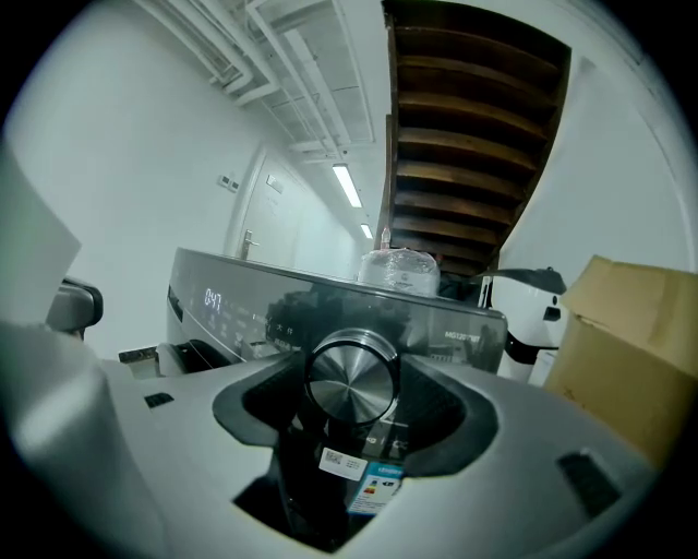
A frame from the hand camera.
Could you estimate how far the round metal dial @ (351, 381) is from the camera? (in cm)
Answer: 8.9
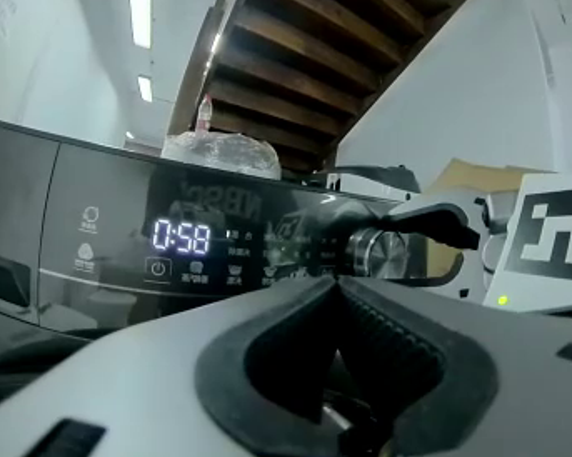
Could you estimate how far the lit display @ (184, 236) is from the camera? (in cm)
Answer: 18.2
